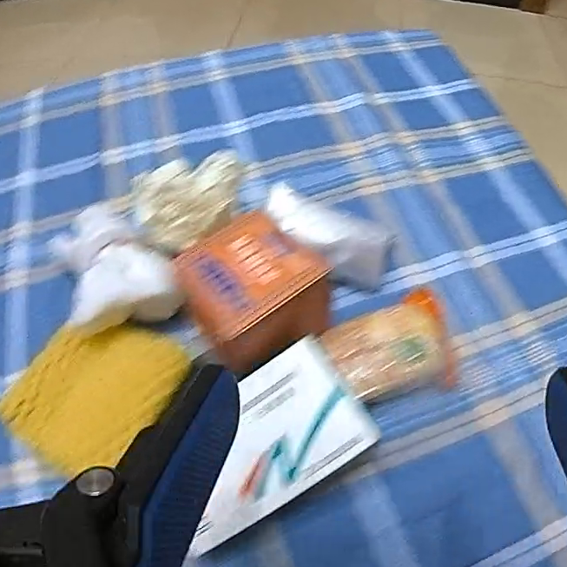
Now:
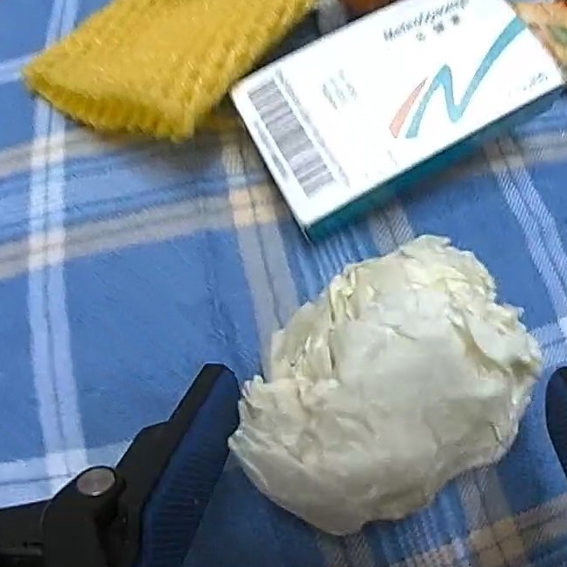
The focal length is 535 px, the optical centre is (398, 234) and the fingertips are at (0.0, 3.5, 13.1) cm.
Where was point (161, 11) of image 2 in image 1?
[82, 363]
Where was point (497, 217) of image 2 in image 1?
[349, 522]
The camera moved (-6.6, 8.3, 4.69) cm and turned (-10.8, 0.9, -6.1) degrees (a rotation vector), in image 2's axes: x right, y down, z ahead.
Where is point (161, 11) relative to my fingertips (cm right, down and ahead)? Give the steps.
Same point in image 1: (82, 363)
Lens distortion: too large to triangulate
Estimated depth ≈ 16.5 cm
Right of the camera ≈ -8.4 cm
Down from the camera ≈ -7.9 cm
From the fingertips = (right, down, depth) − fingertips = (-8.4, -7.9, 16.5) − (0.0, 3.5, 13.1) = (-8.4, -11.4, 3.4) cm
Between the fingers? no
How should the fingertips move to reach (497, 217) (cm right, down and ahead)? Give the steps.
Same point in image 1: (349, 522)
Lens distortion: too large to triangulate
Estimated depth ≈ 17.0 cm
Right of the camera = (x − centre x) × depth ÷ focal length = (497 − 398) × 17.0 ÷ 535 = 3.1 cm
Down from the camera = (y − centre y) × depth ÷ focal length = (217 − 234) × 17.0 ÷ 535 = -0.5 cm
From the fingertips = (right, down, depth) − fingertips = (3.1, -0.5, 17.0) − (0.0, 3.5, 13.1) = (3.1, -4.0, 3.9) cm
Between the fingers? no
